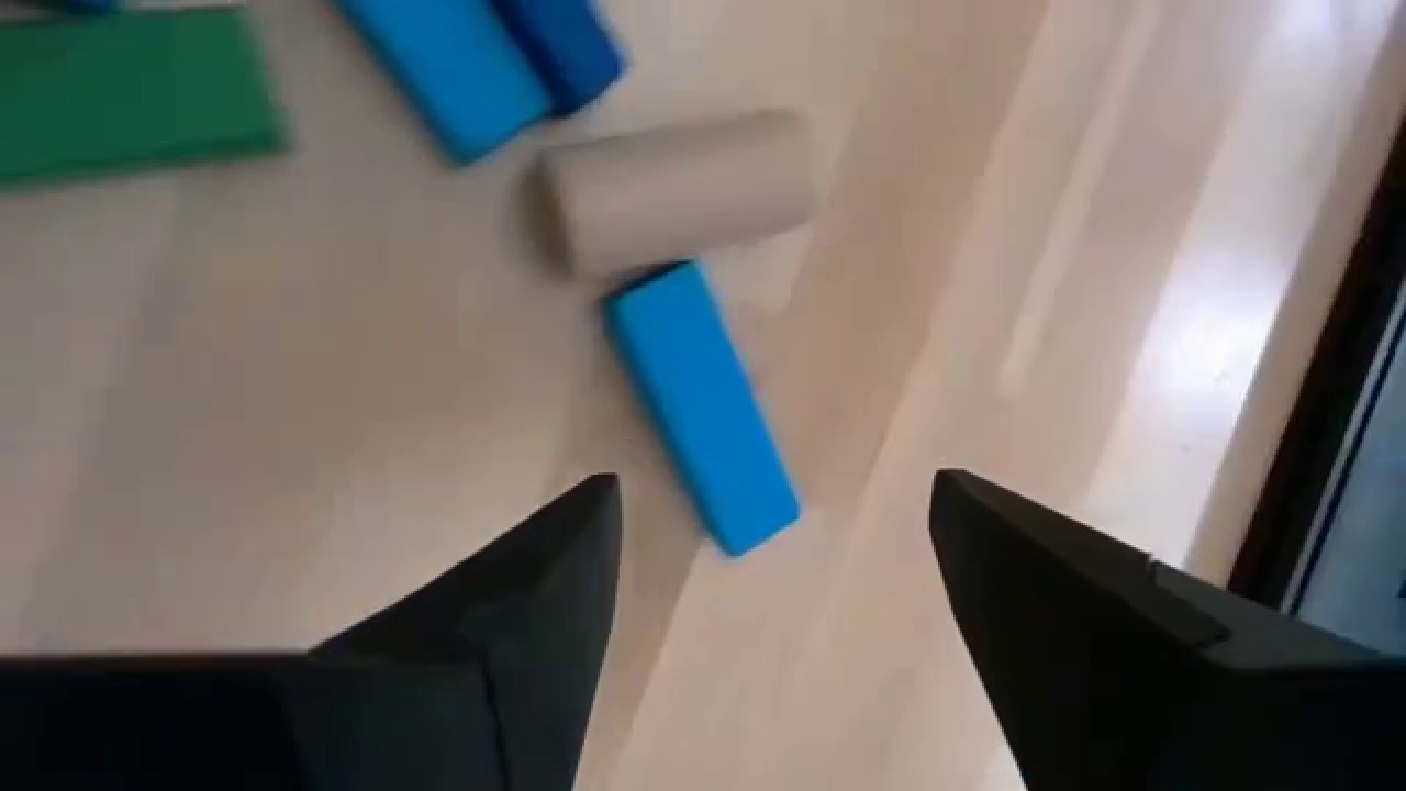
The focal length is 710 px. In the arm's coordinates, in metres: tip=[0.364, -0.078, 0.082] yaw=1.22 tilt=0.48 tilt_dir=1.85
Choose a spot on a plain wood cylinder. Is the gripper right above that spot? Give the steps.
Plain wood cylinder: pixel (675, 185)
Where the gripper would land: (615, 442)
Gap right in the image ≈ 0.006 m
Gap up in the image ≈ 0.061 m
Image right, in the arm's axes = (cos(yaw), sin(yaw)) = (cos(1.22), sin(1.22)) = (0.344, 0.939)
Image up, in the arm's axes = (-sin(yaw), cos(yaw)) = (-0.939, 0.344)
Move = gap right · image right + gap up · image up = 0.006 · (0.344, 0.939) + 0.061 · (-0.939, 0.344) = (-0.055, 0.027) m
Target = tip + move = (0.364, -0.078) + (-0.055, 0.027) = (0.309, -0.051) m
Distance to move = √((-0.055)² + 0.027²) = 0.061 m
Lined up (within 0.02 m)? 0.061 ≥ 0.02, so no
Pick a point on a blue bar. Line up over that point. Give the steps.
Blue bar: pixel (701, 407)
Where the gripper would land: (615, 442)
Gap right in the image ≈ 0.019 m
Gap up in the image ≈ 0.010 m
Image right, in the arm's axes = (cos(yaw), sin(yaw)) = (cos(1.22), sin(1.22)) = (0.344, 0.939)
Image up, in the arm's axes = (-sin(yaw), cos(yaw)) = (-0.939, 0.344)
Move = gap right · image right + gap up · image up = 0.019 · (0.344, 0.939) + 0.010 · (-0.939, 0.344) = (-0.003, 0.021) m
Target = tip + move = (0.364, -0.078) + (-0.003, 0.021) = (0.361, -0.057) m
Distance to move = √((-0.003)² + 0.021²) = 0.021 m
Lined up before moving (within 0.02 m)? 0.021 ≥ 0.02, so no
